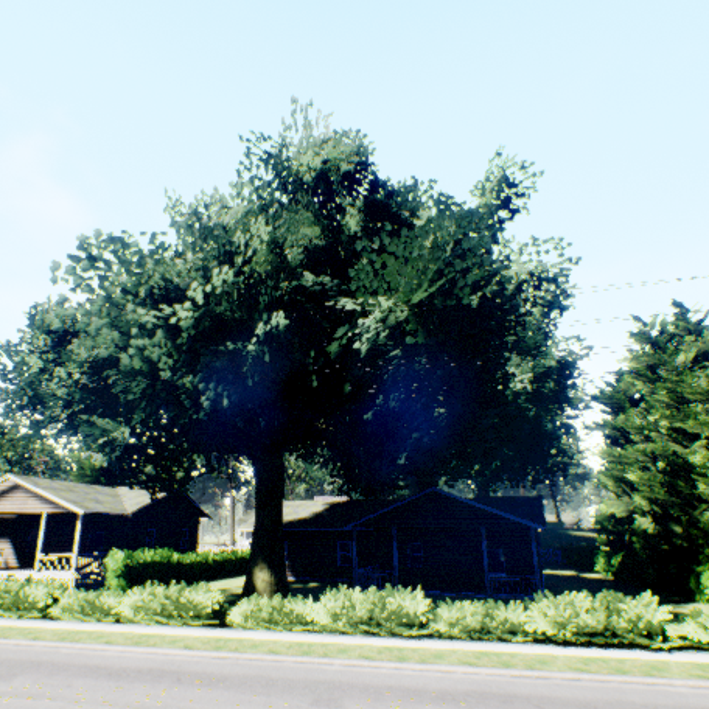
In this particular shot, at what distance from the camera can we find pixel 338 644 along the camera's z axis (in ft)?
47.7

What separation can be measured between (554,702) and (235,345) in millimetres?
12834

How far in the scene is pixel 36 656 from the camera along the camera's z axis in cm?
1287

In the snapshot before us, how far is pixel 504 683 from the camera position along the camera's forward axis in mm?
11437

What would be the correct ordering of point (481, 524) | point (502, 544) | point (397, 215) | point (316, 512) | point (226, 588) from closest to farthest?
point (397, 215)
point (481, 524)
point (226, 588)
point (502, 544)
point (316, 512)

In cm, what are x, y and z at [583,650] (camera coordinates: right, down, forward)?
(656, 856, 1434)

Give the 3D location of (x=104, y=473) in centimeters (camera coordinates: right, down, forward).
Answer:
(-2516, 1195, 4765)

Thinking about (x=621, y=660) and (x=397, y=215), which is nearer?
(x=621, y=660)

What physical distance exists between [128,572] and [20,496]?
346 inches

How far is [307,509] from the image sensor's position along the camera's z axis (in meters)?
39.3

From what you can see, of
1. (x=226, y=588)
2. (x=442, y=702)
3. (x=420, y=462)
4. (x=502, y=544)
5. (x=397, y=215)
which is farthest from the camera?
(x=502, y=544)

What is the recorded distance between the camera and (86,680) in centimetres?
1088

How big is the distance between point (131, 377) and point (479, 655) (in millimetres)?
15198

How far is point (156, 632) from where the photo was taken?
15.9m

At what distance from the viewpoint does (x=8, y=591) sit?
18147 mm

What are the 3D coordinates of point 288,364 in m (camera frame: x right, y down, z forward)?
(-2.42, 0.38, 17.71)

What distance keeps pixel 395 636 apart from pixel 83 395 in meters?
15.9

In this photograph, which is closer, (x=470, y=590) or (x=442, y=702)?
(x=442, y=702)

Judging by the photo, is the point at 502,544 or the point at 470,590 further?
the point at 502,544

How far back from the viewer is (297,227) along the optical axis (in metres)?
23.0

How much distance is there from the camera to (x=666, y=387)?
31.8 metres

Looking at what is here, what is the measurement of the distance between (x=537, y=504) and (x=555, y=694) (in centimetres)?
2487

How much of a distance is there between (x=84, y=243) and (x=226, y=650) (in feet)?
47.2
